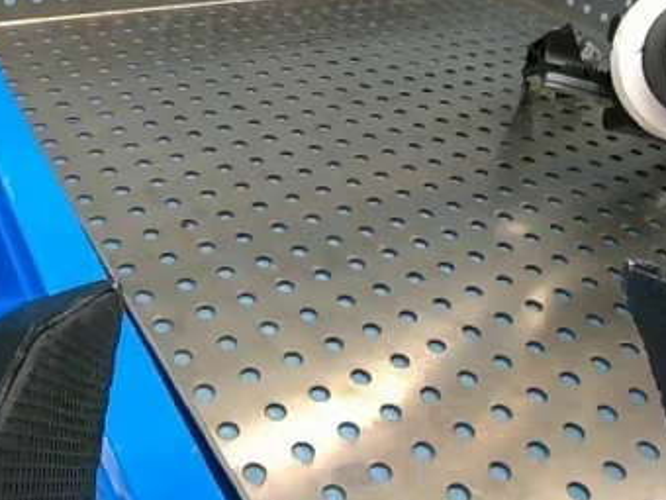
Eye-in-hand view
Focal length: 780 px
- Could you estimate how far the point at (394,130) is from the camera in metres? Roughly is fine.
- ~0.40 m.
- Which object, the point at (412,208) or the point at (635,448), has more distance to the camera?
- The point at (412,208).
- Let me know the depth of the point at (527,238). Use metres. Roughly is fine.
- ~0.34 m.
